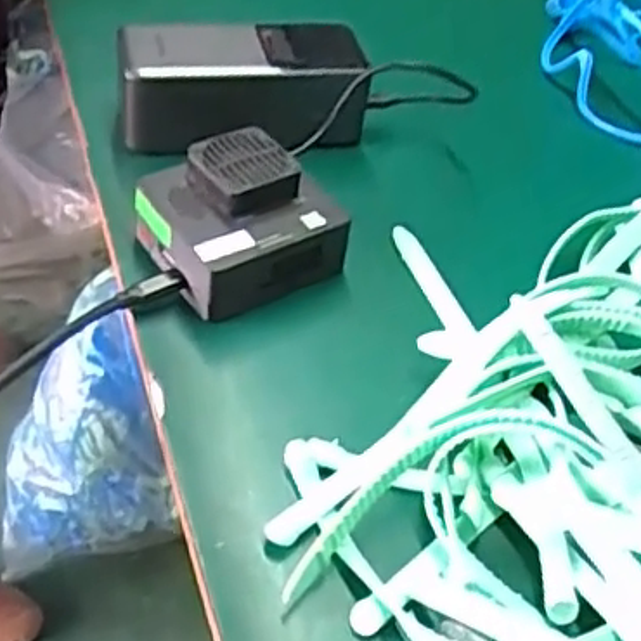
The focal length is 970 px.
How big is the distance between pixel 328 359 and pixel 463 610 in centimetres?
13.2

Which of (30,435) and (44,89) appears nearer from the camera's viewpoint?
(30,435)

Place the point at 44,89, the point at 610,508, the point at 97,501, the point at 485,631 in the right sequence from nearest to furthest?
the point at 485,631 → the point at 610,508 → the point at 97,501 → the point at 44,89

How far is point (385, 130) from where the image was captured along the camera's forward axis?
1.783ft

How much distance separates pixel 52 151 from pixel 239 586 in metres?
1.492

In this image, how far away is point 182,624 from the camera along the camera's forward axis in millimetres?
1096

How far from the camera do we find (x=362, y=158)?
21.29 inches

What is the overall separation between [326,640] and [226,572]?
41 millimetres

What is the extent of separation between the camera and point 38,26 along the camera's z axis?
6.054 ft

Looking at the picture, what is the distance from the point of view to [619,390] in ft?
1.336

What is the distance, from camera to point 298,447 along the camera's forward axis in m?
0.378

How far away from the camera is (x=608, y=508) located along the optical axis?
0.354 m

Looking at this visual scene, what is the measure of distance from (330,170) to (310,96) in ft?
0.147

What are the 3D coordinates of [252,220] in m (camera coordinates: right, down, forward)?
(-0.031, -0.045, 0.434)

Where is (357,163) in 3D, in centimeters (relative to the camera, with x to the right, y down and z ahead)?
(2.1, -8.8, 53.8)

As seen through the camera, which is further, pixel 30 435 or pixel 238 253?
pixel 30 435

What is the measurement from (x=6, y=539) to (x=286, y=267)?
31.92 inches

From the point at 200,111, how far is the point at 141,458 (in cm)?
61.1

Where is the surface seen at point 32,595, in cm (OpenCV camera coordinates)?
(-32.6, 31.0, 110.5)

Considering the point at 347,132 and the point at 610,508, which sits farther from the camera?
the point at 347,132

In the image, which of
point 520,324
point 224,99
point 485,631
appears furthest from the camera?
point 224,99

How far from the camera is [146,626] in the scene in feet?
3.587

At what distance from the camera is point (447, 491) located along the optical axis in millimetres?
375
